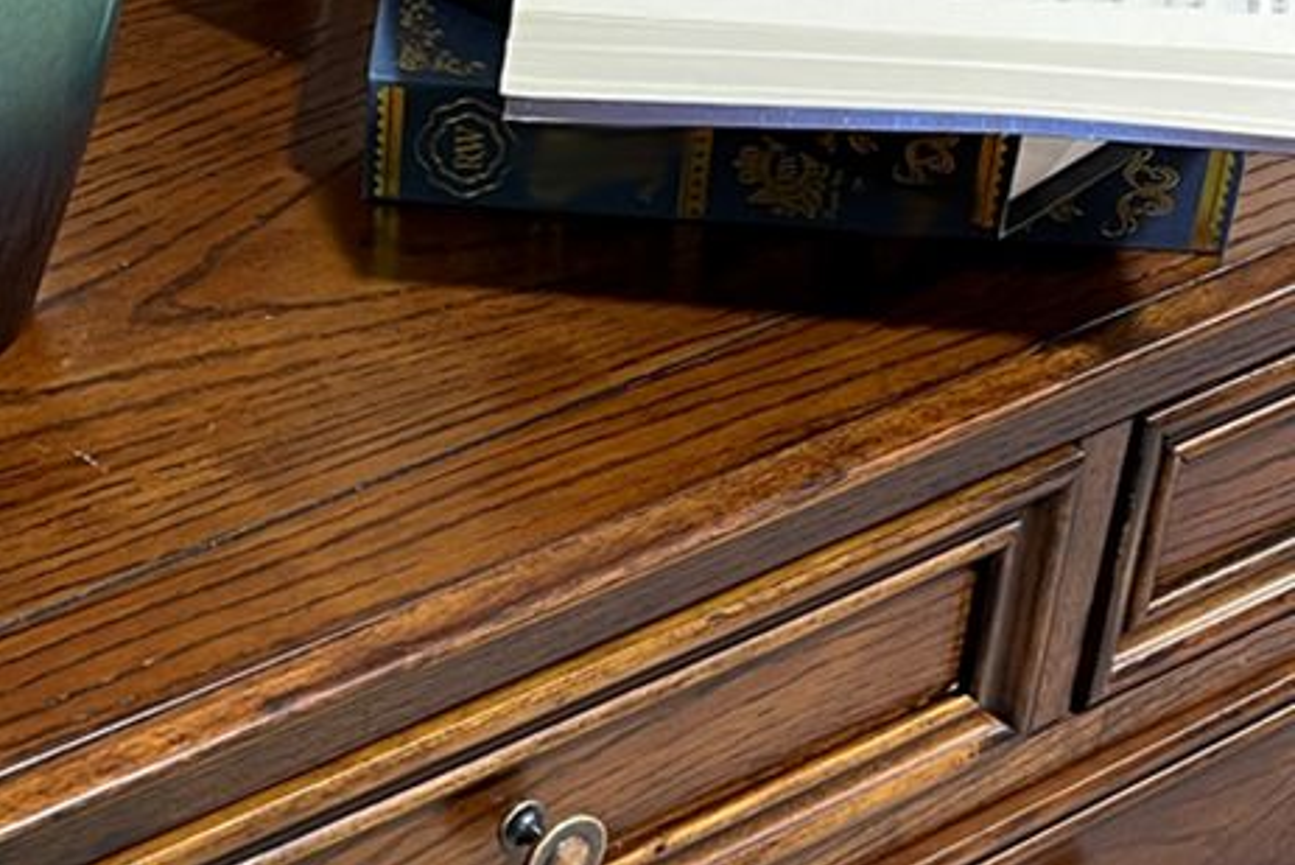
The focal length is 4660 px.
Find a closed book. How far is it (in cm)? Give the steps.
Pixel: (745, 163)
Endpoints: (376, 113), (1223, 222)
Apparent size = √((1223 − 376)² + (222 − 113)²) = 854 px
Real size ≈ 24.8 cm
Depth = focal length × real size ÷ apparent size = 4660 × 24.8 ÷ 854 = 135.3 cm
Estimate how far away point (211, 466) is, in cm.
126.6
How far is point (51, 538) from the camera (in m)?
1.239
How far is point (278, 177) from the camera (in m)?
1.394
